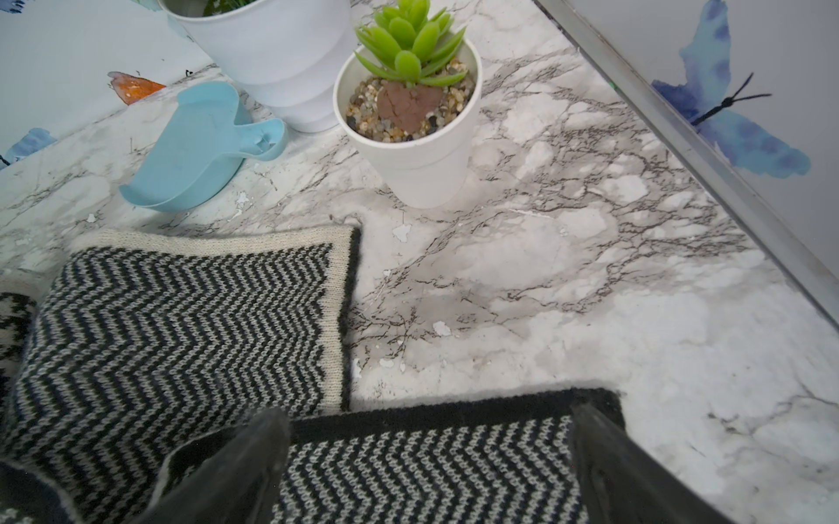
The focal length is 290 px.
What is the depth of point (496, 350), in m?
0.20
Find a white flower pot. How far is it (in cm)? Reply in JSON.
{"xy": [421, 166], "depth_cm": 17.9}
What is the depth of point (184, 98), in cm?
33.7
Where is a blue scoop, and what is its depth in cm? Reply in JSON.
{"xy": [211, 137], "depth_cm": 30.5}
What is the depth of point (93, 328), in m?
0.22
